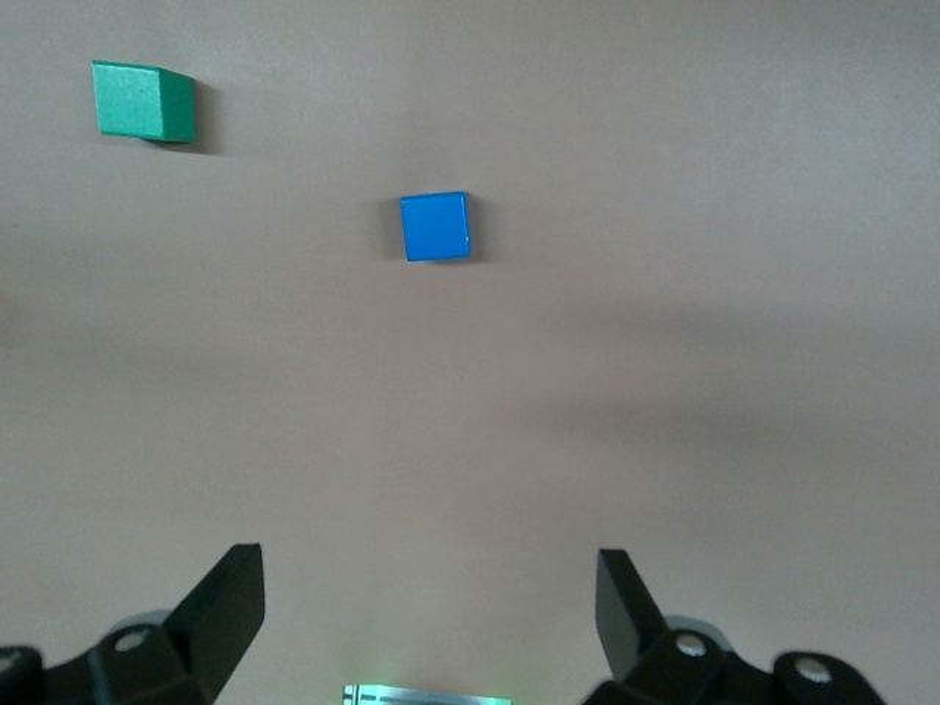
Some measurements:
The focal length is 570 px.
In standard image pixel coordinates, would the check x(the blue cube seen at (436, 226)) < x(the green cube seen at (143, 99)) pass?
No
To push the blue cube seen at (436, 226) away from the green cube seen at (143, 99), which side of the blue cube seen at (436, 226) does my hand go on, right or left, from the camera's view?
Left
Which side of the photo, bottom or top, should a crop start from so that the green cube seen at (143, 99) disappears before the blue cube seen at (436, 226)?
Top
